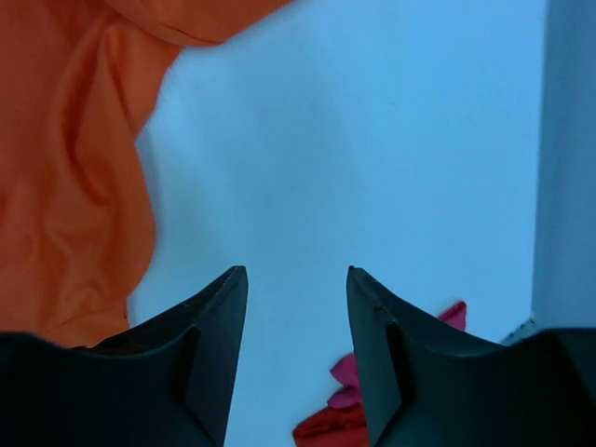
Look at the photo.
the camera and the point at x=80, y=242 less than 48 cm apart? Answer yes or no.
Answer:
yes
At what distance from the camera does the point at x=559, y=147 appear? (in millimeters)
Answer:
Estimated at 485 mm.
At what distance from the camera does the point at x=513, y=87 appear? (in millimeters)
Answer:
Close to 414 mm.
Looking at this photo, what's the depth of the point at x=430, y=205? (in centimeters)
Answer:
It's 42.5 cm away.
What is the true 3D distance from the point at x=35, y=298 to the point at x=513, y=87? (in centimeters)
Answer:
Looks like 50.7 cm.
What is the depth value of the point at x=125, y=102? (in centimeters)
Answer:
Around 24.3 cm.
